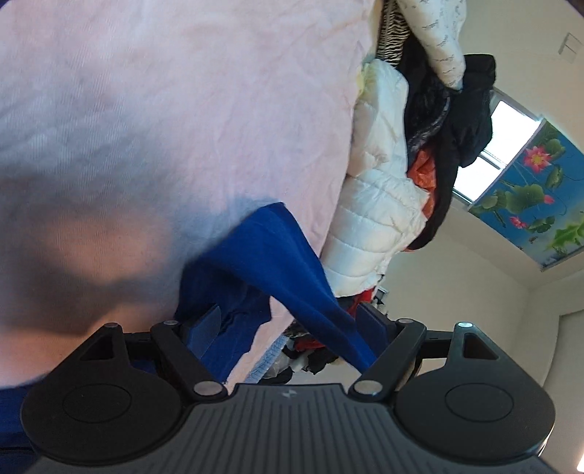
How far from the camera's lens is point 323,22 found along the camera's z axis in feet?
0.51

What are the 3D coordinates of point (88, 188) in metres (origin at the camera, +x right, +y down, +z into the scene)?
(-0.067, -0.019, 0.073)

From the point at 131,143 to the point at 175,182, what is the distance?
33 millimetres

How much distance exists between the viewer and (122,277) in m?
0.11

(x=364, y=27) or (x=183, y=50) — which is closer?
(x=183, y=50)

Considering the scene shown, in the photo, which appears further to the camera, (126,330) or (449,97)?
(449,97)

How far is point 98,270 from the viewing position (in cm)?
9.4

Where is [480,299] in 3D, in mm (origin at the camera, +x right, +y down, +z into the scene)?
(1971, 577, 2275)

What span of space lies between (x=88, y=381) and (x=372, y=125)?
1.351ft

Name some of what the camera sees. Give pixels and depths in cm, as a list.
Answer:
- dark blue knit garment (277,248): 17.8 cm
- pink bed sheet (182,109): 9.4 cm

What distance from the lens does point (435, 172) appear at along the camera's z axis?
1.955ft

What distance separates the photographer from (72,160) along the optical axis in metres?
0.06

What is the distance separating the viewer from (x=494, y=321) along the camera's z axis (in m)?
2.18

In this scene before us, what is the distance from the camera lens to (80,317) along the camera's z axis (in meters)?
0.09

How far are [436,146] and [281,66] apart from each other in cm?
57.9

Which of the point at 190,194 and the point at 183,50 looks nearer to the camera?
the point at 183,50

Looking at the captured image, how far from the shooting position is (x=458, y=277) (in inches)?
93.60

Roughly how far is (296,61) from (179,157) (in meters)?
0.12
